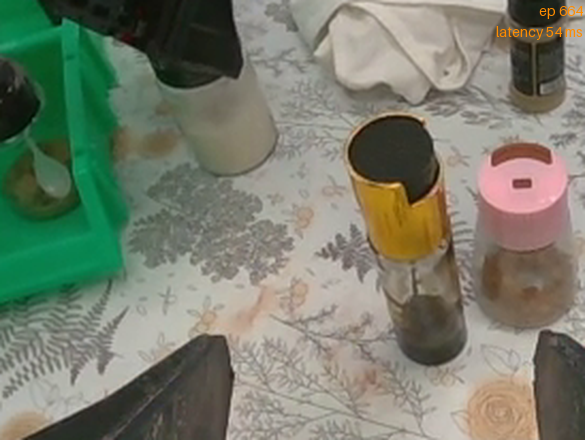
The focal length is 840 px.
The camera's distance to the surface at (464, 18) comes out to 24in.
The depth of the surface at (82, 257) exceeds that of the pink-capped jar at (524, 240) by 5in.
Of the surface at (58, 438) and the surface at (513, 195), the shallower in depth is the surface at (58, 438).
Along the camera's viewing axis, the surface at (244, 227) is 23in out.
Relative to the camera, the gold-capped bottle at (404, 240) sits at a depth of 15in.
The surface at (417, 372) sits 19in from the camera.
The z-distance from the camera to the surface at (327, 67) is 25in.
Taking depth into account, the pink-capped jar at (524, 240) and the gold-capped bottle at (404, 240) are 3in apart.
